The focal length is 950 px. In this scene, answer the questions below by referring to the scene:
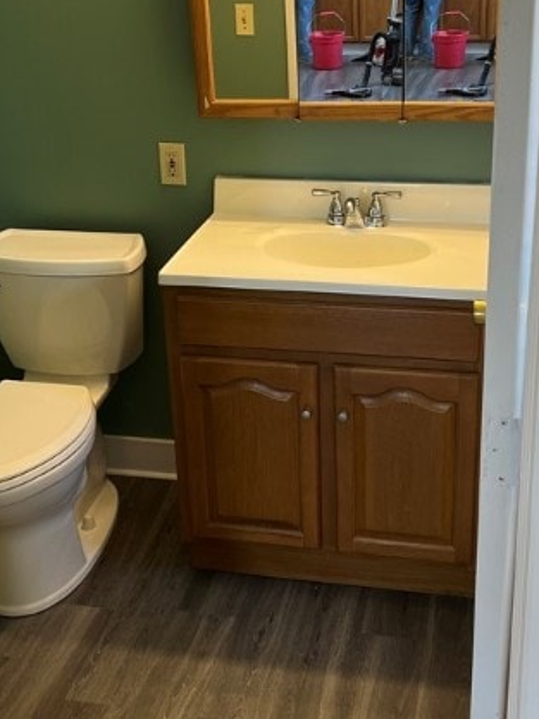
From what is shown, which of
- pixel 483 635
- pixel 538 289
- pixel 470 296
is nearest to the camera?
pixel 538 289

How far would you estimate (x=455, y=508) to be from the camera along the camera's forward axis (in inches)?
87.2

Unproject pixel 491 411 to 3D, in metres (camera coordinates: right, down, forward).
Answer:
(0.26, 0.06, 1.11)

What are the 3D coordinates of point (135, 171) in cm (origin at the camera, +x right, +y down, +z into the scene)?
(-37, -51, 257)

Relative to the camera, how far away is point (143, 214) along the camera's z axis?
261 centimetres

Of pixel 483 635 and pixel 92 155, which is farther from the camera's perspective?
pixel 92 155

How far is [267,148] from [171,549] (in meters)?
1.11

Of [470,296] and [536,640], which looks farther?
[470,296]

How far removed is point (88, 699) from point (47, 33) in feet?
5.37

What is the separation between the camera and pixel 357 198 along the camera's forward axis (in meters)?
2.41

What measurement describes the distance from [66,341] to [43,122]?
60 centimetres

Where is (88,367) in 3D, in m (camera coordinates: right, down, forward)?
(-0.49, 0.02, 2.58)

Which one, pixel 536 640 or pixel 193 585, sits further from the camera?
pixel 193 585

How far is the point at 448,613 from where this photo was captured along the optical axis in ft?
7.78

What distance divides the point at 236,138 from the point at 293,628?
124 centimetres

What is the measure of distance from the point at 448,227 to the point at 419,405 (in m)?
0.51

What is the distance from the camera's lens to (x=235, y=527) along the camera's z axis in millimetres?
2410

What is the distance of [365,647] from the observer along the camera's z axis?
227 cm

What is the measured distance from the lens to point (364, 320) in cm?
209

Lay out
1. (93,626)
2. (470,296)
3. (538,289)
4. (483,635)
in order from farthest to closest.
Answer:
(93,626) > (470,296) > (483,635) > (538,289)

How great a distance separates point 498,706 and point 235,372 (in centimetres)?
110

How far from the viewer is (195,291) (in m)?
2.17

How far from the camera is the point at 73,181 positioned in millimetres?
2623
